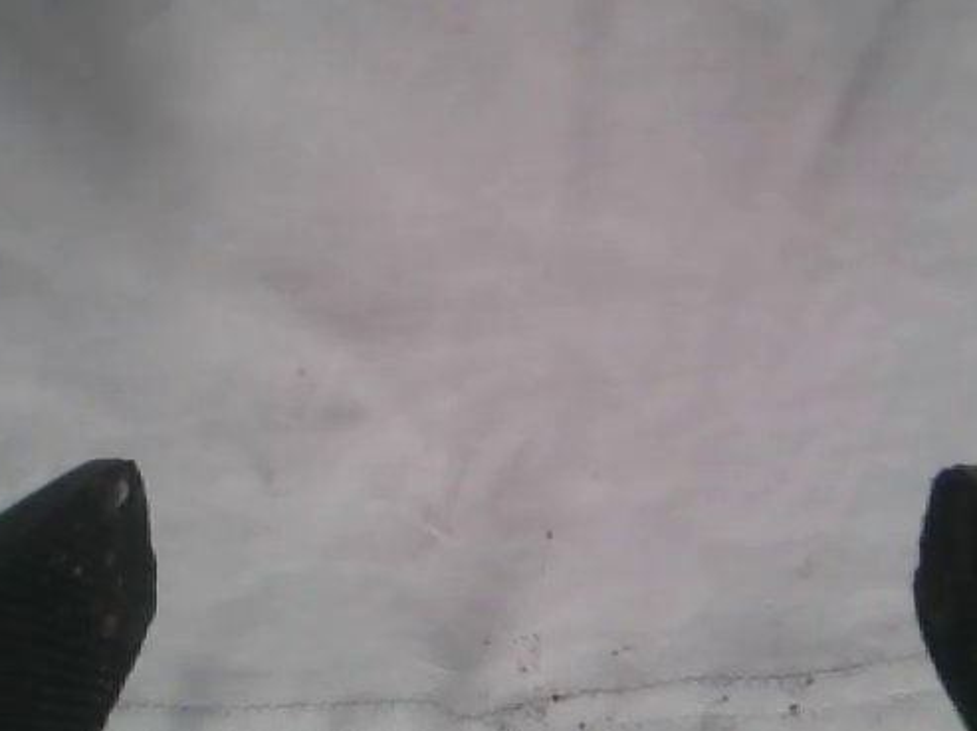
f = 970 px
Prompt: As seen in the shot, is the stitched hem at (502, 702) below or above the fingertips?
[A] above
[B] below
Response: B

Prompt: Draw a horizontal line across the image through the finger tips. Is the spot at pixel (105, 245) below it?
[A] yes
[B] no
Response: B

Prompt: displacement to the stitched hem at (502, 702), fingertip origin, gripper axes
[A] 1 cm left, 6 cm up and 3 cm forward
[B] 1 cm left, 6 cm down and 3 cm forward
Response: B

